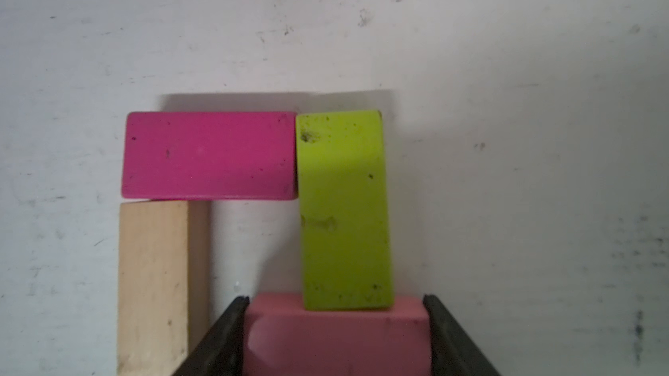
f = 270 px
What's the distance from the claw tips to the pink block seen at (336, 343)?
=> Roughly 0.5 in
